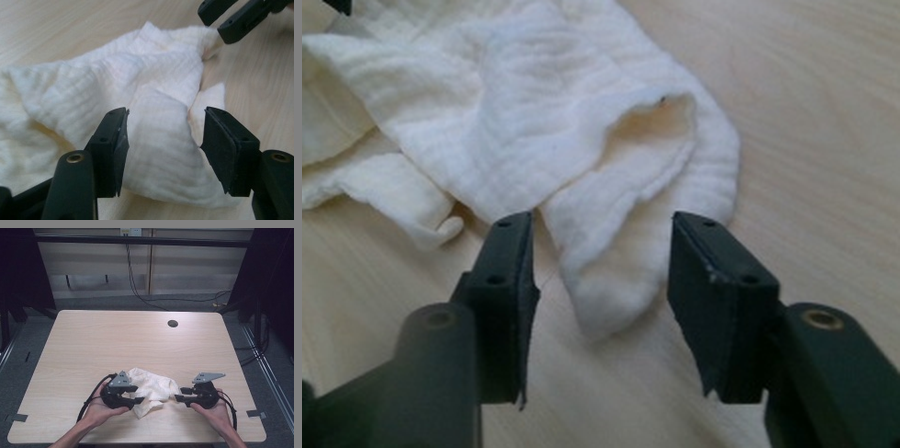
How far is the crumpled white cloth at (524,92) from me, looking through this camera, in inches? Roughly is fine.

Approximately 6 in

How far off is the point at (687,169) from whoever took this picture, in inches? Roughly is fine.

Approximately 5 in

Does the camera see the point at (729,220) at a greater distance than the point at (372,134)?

Nope

